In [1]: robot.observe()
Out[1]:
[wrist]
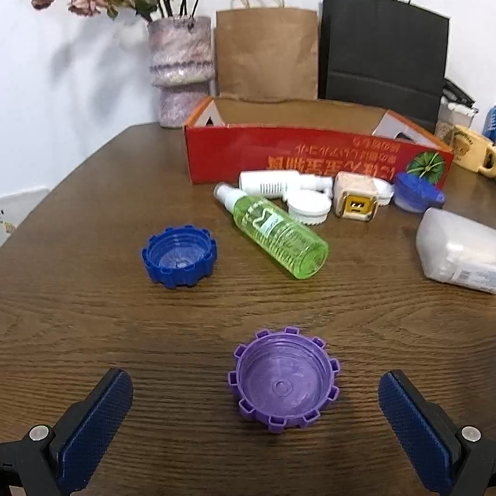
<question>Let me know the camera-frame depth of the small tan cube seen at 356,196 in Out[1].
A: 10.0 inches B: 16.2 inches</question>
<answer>A: 10.0 inches</answer>
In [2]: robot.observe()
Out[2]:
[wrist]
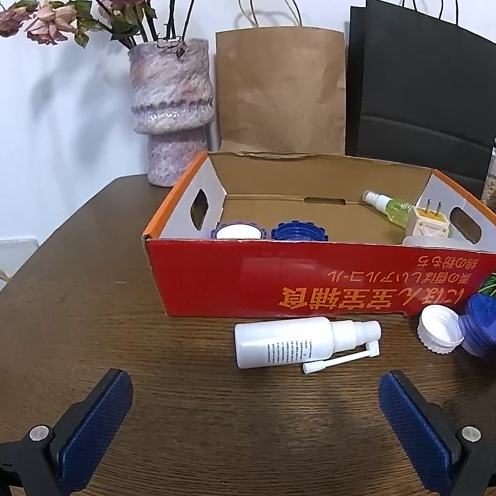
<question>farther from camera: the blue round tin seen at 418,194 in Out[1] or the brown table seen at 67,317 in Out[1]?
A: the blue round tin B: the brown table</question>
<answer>A: the blue round tin</answer>
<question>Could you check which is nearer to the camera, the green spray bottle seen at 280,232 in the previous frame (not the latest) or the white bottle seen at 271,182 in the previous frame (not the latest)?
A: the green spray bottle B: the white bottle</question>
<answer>A: the green spray bottle</answer>
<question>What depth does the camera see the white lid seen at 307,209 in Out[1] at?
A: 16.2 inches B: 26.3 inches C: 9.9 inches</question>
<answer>C: 9.9 inches</answer>
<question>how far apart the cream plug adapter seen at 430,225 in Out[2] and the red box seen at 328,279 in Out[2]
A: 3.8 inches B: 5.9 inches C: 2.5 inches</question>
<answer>B: 5.9 inches</answer>
